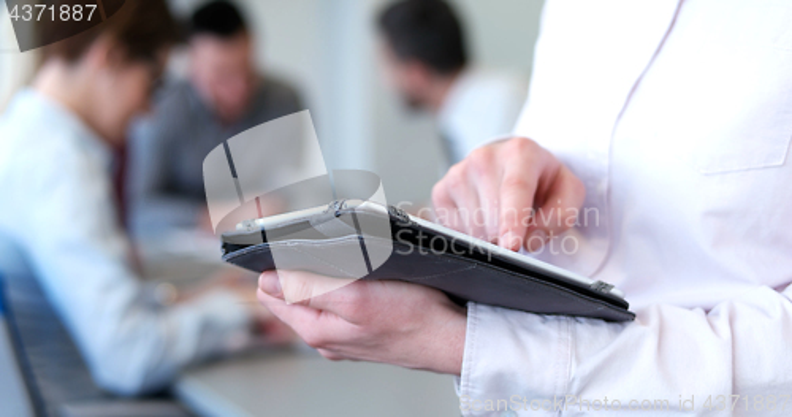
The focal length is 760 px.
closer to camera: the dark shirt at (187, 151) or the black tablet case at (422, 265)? black tablet case
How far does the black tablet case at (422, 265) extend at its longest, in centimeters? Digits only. 24.4
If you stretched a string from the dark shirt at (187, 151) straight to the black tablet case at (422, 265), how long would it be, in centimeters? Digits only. 126.7
